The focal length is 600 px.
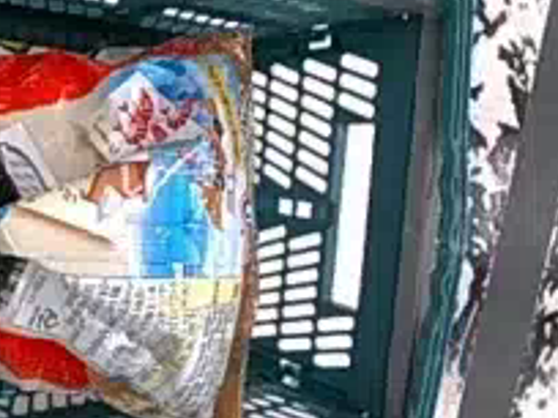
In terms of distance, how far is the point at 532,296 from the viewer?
7.120ft

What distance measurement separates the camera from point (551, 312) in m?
2.269

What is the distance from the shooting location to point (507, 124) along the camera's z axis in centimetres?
193.7

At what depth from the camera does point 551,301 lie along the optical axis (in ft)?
7.410

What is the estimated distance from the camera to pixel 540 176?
210.0 cm

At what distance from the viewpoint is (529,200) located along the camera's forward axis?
2072mm

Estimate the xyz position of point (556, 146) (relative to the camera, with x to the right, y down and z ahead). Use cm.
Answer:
(93.2, -21.2, 214.0)

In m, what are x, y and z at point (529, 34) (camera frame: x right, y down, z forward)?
(0.765, -0.542, 1.950)

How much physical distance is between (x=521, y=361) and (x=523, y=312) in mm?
185

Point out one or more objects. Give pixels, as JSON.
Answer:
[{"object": "green crate", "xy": [433, 244]}]

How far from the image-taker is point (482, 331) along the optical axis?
2.001 metres

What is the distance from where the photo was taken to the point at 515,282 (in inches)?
82.34
